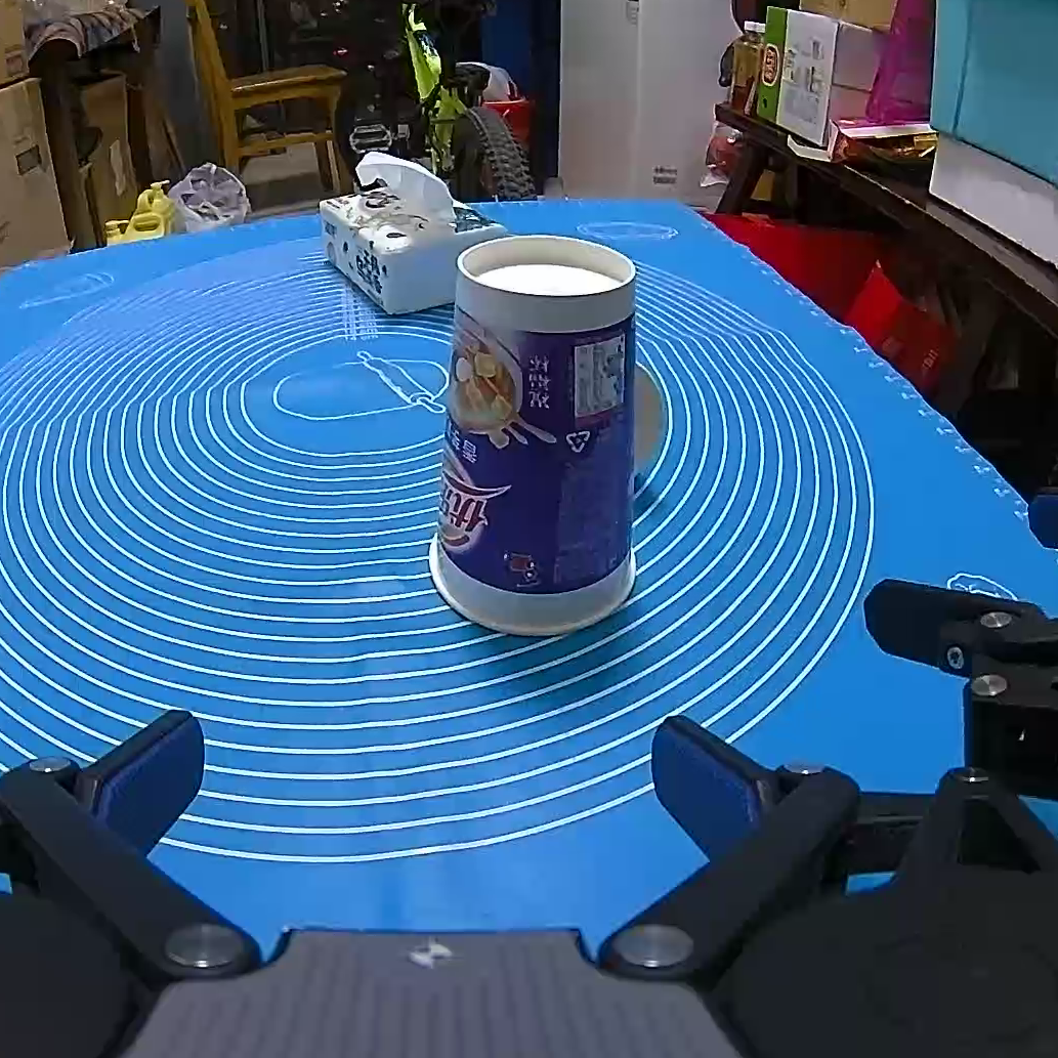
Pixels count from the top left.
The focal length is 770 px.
the white paper cup at (531, 548) est. width - 6.1cm.
shallower of the tissue box at (399, 256) and the white paper cup at (531, 548) - The white paper cup.
the white paper cup at (531, 548) long side - 13.5cm.
